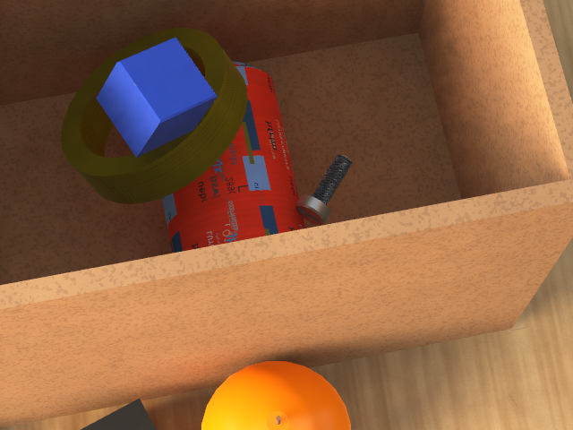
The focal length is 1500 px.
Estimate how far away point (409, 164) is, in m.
0.882
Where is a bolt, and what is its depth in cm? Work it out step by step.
Position in the image: (324, 192)
Opposite edges: (306, 220), (346, 157)
Apparent size = sqrt((346 - 306)^2 + (220 - 157)^2) = 75 px
Actual size: about 4.1 cm
Distance = focal length * actual size / apparent size = 1500 * 4.1 / 75 = 82.0 cm
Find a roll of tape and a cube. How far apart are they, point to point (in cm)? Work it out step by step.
Roll of tape: pixel (166, 158), depth: about 74.7 cm
Cube: pixel (156, 96), depth: about 70.4 cm
Gap in the image plane: about 2.7 cm
Depth gap = 74.7 - 70.4 = 4.3 cm
Straight-line distance = sqrt(gap in the image plane^2 + depth gap^2) = sqrt(2.7^2 + 4.3^2) = 5.1 cm
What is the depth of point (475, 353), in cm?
84.9
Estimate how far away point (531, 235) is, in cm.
68.1
